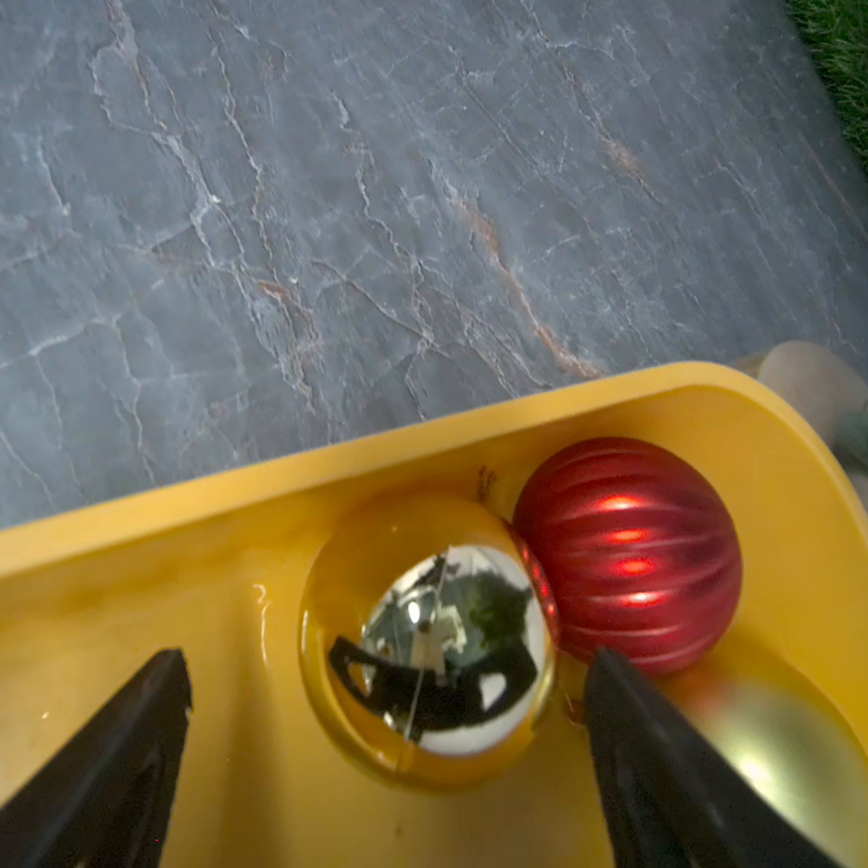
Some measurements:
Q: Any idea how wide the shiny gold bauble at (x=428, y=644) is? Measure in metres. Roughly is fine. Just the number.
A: 0.05
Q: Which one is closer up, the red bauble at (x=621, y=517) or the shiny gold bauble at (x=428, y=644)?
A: shiny gold bauble
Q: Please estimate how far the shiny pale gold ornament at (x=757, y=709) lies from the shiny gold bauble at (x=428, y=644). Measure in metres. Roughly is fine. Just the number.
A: 0.09
